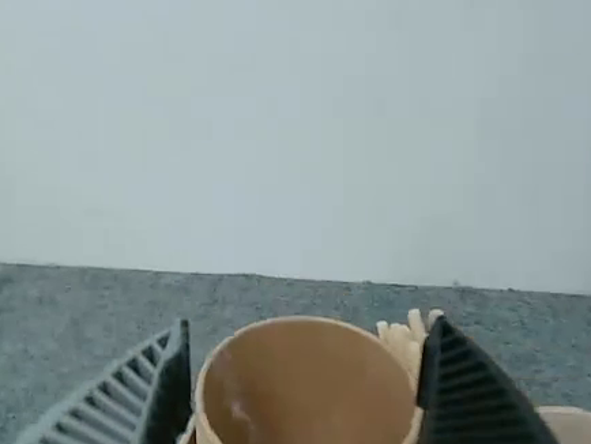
point (51, 297) camera depth (meters): 0.56
real distance point (580, 180) to point (426, 263) (meters): 0.15
point (426, 263) to point (508, 90) depth separation (meters): 0.08
measured depth of the white wall located at (297, 79) (meters): 0.54
